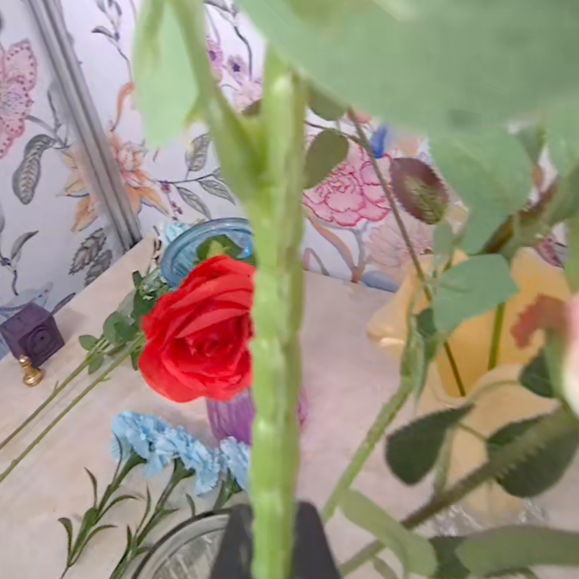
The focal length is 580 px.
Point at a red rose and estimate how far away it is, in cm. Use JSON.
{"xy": [200, 328], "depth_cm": 29.7}
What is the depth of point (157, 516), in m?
0.571
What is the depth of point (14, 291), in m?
0.912
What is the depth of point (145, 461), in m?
0.624
